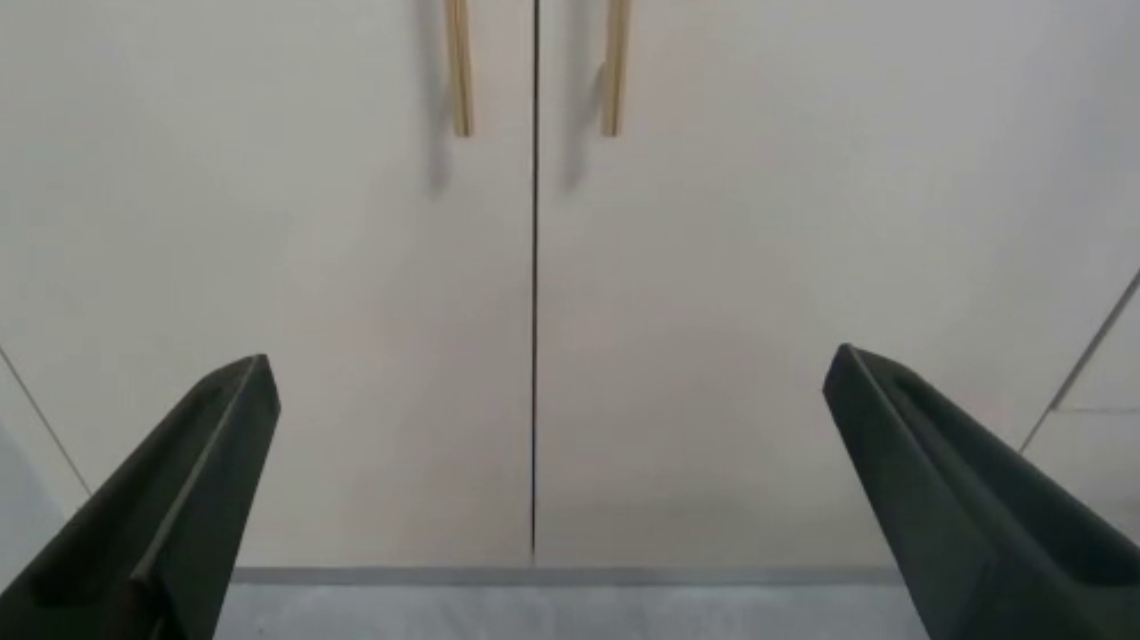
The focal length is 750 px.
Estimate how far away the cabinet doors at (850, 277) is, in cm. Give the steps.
Physical size ≈ 37.8 cm
Endpoints: (540, 277), (1129, 277)
Size in pixels = 1129 - 540 = 589 px
Depth = focal length × physical size / size in pixels = 750 × 37.8 / 589 = 48.1 cm
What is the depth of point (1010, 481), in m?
0.099
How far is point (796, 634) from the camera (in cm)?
74.4
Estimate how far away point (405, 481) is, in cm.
59.2
